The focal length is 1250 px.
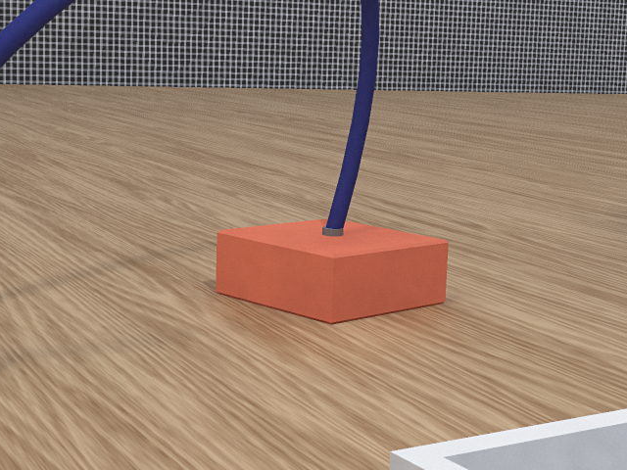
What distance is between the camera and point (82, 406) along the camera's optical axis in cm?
62.5

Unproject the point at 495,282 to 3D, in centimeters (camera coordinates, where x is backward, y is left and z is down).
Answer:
(-97.8, -14.2, 3.7)

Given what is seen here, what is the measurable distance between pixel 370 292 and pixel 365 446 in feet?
0.86

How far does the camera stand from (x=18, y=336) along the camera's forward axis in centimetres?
76.0

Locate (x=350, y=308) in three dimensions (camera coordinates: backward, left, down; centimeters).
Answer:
(-82.4, -2.4, 4.9)

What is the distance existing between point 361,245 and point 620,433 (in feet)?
1.56

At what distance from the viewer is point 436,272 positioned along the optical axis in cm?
88.0

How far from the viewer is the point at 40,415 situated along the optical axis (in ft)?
2.00

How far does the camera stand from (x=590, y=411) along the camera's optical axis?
64.5 cm

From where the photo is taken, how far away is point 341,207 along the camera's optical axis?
88.1 centimetres

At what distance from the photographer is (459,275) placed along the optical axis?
39.39 inches

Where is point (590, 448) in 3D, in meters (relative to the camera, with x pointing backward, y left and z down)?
(-0.372, -0.083, 0.064)

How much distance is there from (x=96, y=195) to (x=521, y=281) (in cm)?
57.8

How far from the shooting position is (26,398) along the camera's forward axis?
25.05 inches

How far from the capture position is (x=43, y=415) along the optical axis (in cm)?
60.9
